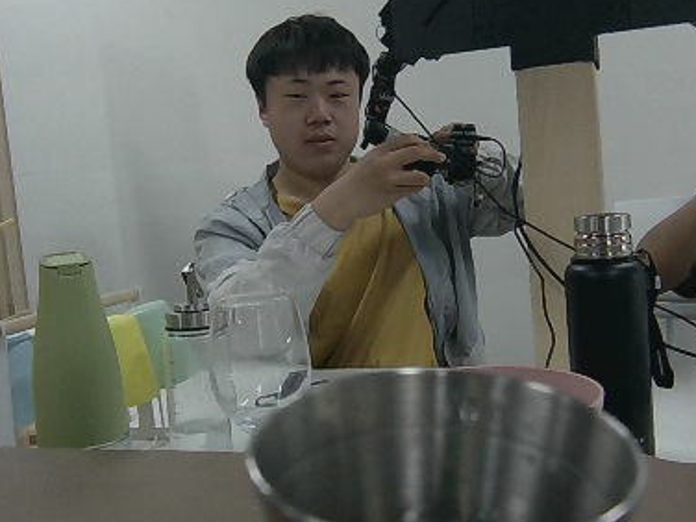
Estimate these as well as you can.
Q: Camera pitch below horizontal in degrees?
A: 4°.
